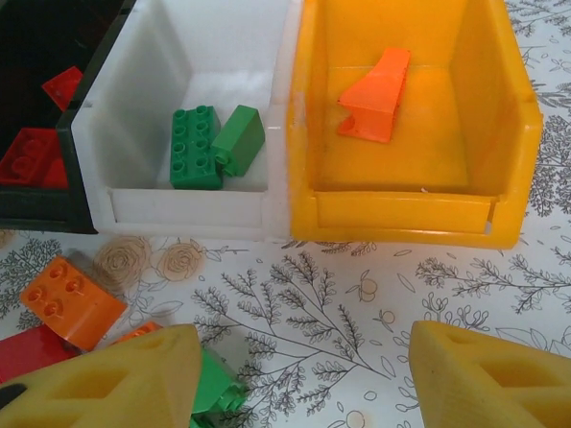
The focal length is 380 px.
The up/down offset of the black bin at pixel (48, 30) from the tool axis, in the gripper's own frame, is 3 inches up.
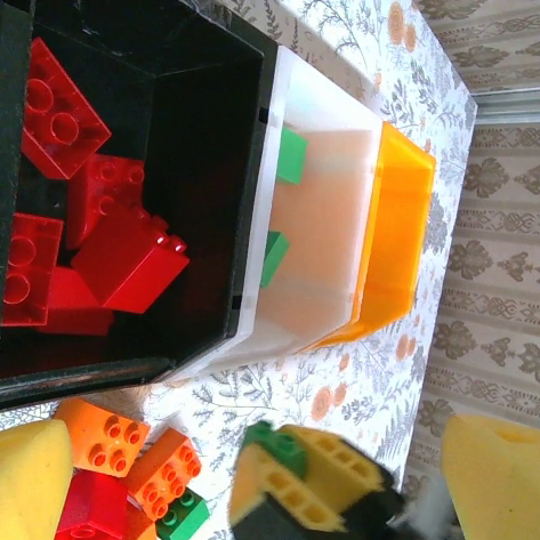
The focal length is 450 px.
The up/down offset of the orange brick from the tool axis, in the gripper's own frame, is 5 inches down.
